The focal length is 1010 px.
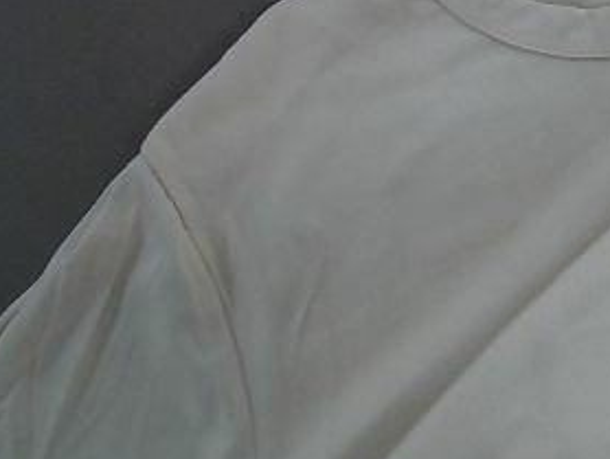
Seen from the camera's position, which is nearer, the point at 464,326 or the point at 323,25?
the point at 464,326

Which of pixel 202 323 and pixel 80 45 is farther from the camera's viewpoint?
pixel 80 45

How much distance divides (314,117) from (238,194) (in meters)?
0.04

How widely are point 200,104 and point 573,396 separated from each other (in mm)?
155

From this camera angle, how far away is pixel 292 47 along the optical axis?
0.36 meters

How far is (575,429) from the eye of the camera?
1.050 ft

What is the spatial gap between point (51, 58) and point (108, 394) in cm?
12.4

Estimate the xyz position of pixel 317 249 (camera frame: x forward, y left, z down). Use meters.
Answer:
(0.343, -0.004, 0.006)

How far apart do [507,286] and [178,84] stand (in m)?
0.13

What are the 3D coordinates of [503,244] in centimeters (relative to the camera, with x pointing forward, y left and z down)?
(33.6, -6.4, 0.5)

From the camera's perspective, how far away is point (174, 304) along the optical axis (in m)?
0.34

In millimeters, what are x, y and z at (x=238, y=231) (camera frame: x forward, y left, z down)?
(347, 23, 1)

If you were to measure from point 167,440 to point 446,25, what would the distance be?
0.554 ft

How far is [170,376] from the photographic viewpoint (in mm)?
340

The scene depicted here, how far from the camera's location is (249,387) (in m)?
0.34

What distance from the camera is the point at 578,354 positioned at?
12.83 inches

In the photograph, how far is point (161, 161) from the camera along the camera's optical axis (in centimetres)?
35.4

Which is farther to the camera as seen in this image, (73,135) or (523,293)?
(73,135)

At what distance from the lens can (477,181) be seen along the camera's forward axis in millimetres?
341

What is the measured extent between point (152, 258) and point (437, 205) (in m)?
0.10

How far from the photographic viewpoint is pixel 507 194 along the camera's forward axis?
0.34 meters
